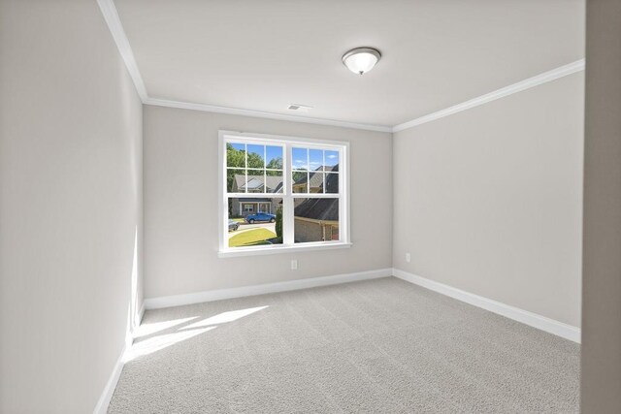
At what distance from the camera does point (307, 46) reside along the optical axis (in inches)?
94.2

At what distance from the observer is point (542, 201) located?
3.01 metres

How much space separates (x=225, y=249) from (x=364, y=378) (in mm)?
2443

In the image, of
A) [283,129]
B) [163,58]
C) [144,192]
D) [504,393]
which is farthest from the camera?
[283,129]

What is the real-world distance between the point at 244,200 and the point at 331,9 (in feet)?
9.08

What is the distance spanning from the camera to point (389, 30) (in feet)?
7.15

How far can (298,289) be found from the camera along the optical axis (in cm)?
440

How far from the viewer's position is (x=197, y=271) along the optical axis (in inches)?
152

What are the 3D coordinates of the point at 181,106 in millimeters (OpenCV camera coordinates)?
(-1560, -1225, 3746)

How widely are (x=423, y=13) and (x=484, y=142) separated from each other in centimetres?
211

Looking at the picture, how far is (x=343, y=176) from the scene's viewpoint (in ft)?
15.7

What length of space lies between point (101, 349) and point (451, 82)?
144 inches

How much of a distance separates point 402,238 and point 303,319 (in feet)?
7.64

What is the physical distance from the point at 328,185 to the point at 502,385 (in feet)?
10.8

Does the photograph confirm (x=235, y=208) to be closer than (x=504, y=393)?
No

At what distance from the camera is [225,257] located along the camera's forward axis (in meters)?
4.00

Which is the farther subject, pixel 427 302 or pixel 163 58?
pixel 427 302

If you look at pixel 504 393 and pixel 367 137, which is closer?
pixel 504 393

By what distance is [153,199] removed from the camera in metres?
3.64

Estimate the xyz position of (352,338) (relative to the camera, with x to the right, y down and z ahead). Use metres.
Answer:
(0.39, 1.23, 2.87)

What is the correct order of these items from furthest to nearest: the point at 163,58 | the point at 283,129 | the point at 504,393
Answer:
the point at 283,129, the point at 163,58, the point at 504,393

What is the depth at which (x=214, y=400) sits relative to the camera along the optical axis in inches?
79.0

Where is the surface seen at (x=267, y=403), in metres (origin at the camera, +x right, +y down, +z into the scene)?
(-0.28, 1.26, 1.97)
